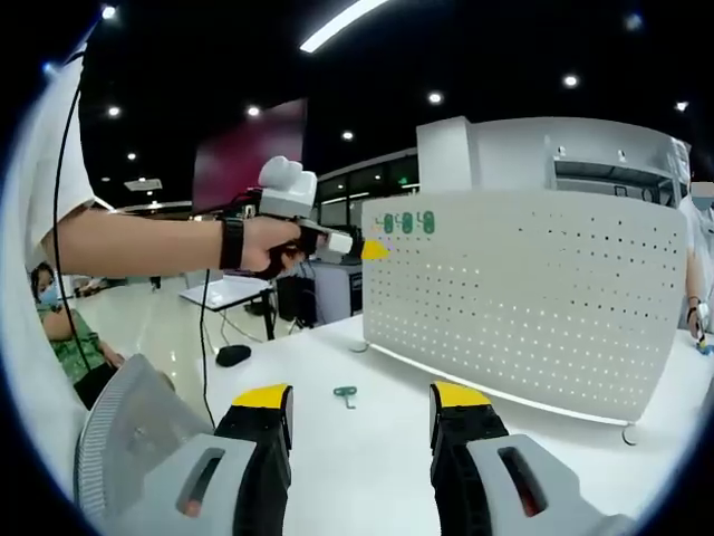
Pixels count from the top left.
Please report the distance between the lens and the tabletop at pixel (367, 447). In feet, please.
about 0.9 ft

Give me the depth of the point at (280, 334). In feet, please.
about 8.0 ft

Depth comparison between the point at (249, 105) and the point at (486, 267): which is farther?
the point at (249, 105)

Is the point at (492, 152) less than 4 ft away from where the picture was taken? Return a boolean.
false

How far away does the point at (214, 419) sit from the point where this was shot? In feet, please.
about 1.0 ft

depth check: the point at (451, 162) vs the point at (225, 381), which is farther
the point at (451, 162)

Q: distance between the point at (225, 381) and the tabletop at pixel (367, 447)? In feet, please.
about 1.1 ft

